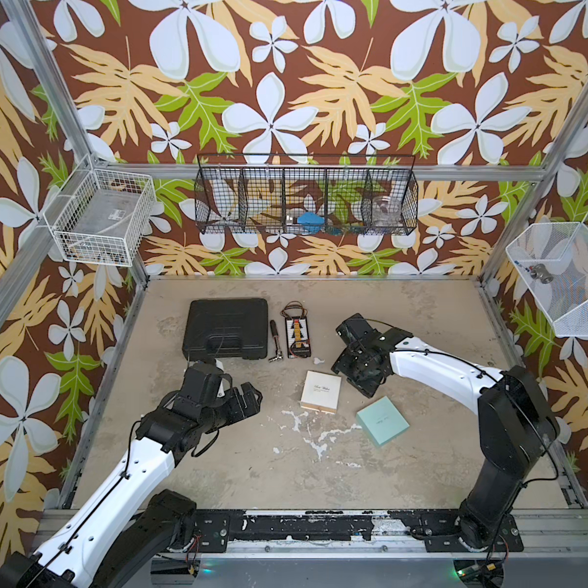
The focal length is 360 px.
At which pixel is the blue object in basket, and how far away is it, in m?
(311, 221), 0.966 m
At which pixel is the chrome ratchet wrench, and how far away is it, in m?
(274, 331), 1.079 m
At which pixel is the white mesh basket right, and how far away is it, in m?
(586, 286), 0.830 m
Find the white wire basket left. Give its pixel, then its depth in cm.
(101, 217), 86.0 cm
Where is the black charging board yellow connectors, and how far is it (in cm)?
(298, 345), 104.0 cm
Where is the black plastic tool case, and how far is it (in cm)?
(220, 328), 103.3 cm
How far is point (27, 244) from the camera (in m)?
0.717
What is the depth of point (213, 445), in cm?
69.7
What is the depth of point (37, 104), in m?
0.773
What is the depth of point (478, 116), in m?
0.860
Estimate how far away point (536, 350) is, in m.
1.020
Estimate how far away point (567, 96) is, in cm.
83.1
